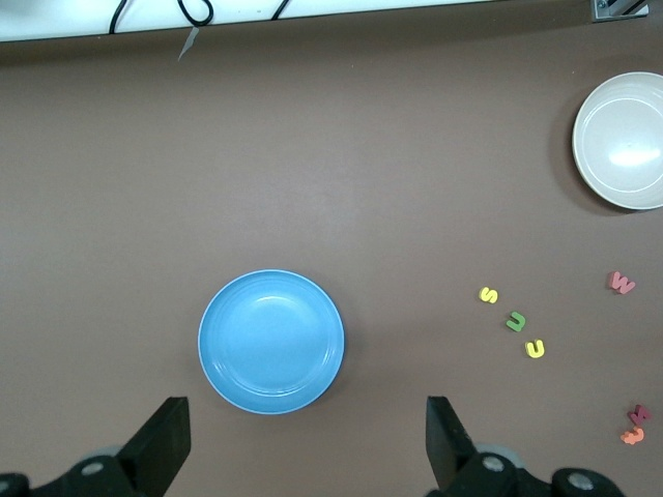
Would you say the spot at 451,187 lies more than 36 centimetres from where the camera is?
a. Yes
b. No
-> a. Yes
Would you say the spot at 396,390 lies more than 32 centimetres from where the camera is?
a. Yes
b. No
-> a. Yes
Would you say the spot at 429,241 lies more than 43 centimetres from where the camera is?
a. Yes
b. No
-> a. Yes
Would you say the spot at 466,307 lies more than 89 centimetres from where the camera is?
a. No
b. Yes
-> a. No
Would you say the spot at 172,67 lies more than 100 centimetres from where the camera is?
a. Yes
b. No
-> b. No
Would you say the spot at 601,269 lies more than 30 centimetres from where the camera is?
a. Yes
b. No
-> a. Yes
